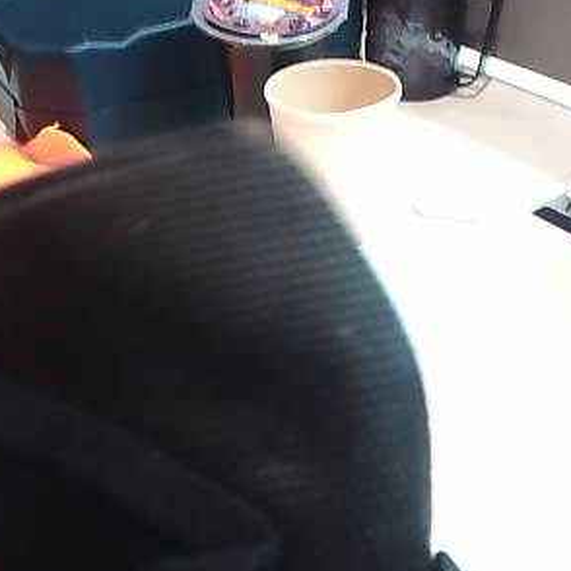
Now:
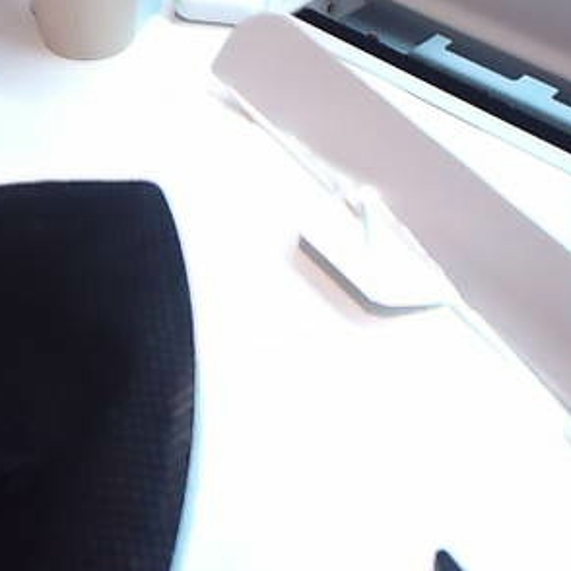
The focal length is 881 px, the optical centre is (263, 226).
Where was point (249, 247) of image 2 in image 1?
[495, 454]
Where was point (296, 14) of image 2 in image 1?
[537, 213]
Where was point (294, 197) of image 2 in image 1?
[540, 403]
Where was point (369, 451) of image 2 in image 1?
out of view
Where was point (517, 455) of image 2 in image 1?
out of view
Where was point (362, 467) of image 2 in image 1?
out of view
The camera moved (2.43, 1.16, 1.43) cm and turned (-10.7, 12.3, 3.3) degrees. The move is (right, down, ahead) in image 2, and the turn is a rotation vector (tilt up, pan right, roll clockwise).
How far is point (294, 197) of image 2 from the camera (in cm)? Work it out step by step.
In image 1: (540, 403)
Lens distortion: small
Corrected for the turn = (540, 403) rotated by (10.7, -12.3, -3.3) degrees = (343, 222)
Shift in x = 343 - 294 = 49 px
Pixels from centre = 343 - 263 = 80 px
Depth = (focal length * move right - pixels from centre * move ahead) / shift = (881 * 2.43 - 80 * 1.43) / 49 = (2140.83 - 114.4) / 49 = 2026.43 / 49 = 41.4 cm
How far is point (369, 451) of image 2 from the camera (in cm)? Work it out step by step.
In image 1: out of view, so can't triangulate
Depth by eye: about 31.7 cm
